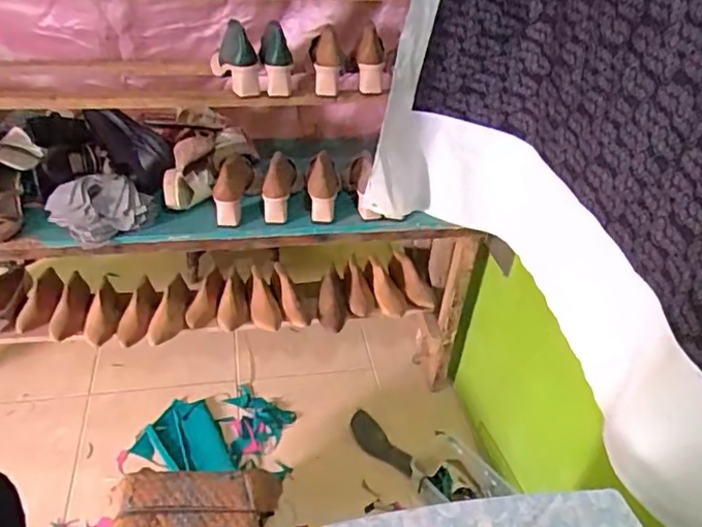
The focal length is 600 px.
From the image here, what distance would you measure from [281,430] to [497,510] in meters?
1.009

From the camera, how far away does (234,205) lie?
1.274 m

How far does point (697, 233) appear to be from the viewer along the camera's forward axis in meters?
0.751

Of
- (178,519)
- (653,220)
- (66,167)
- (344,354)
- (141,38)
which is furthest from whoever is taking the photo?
(344,354)

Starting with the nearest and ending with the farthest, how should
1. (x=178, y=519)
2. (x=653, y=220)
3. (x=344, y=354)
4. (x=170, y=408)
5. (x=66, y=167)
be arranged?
(x=653, y=220) < (x=178, y=519) < (x=66, y=167) < (x=170, y=408) < (x=344, y=354)

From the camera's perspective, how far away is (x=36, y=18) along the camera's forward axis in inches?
56.25

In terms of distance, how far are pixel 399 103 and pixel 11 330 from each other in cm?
114.5

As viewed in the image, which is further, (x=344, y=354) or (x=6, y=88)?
(x=344, y=354)

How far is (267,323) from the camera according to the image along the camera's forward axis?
166.7cm

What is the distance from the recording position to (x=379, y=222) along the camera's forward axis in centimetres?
135.3

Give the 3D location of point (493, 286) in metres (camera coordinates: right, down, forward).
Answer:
(0.384, 0.063, 1.627)

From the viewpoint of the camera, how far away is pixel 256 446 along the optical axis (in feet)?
5.213

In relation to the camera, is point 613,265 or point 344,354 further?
point 344,354

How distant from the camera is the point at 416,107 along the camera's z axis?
1.309 m

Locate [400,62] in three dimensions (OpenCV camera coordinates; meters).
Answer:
(0.098, -0.398, 1.194)

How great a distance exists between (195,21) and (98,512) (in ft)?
3.854

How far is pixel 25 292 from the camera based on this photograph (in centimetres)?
172.5

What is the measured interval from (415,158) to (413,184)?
0.221 feet

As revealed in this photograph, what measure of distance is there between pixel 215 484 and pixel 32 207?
689 millimetres

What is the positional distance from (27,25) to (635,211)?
4.600ft

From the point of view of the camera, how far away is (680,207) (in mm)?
797

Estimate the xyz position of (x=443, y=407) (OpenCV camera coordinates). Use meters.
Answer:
(0.280, 0.438, 1.836)

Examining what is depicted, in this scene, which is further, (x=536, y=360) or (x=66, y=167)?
(x=536, y=360)
